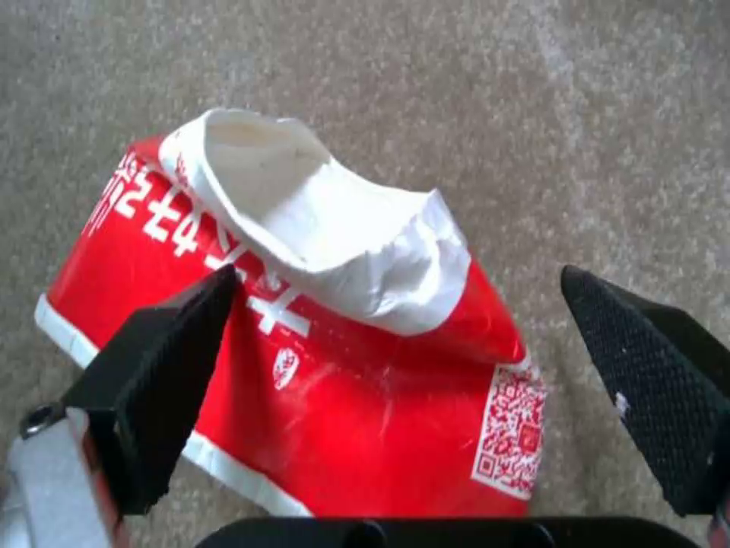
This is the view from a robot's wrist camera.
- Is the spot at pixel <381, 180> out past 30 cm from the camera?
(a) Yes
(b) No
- (b) No
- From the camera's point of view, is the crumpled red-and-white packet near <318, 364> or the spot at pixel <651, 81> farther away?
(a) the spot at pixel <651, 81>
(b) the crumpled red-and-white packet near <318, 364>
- (a) the spot at pixel <651, 81>
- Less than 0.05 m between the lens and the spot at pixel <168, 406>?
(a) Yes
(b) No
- (b) No
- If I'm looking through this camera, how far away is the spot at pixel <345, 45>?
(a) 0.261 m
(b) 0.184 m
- (b) 0.184 m
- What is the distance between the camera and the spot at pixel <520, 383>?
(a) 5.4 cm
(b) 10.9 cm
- (b) 10.9 cm
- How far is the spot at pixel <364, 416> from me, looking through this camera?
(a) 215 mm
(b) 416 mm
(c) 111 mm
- (c) 111 mm
